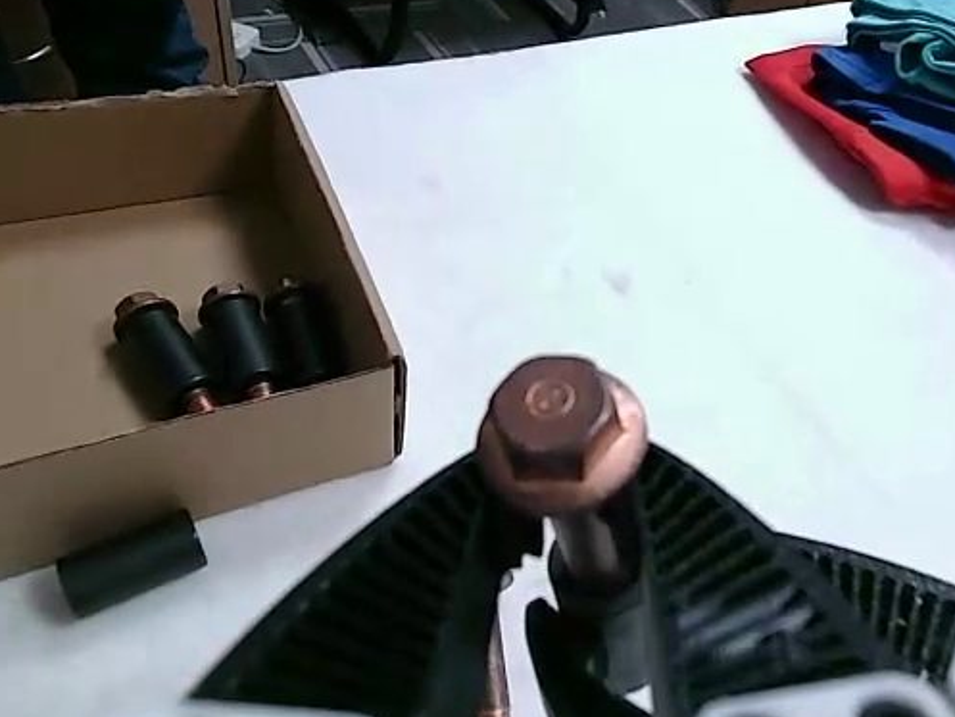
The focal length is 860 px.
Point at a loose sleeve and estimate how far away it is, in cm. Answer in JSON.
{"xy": [131, 564], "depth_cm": 25.1}
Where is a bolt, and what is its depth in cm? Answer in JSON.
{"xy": [562, 423], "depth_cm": 10.6}
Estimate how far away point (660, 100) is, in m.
0.495
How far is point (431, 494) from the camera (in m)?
0.114
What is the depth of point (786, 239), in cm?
42.5
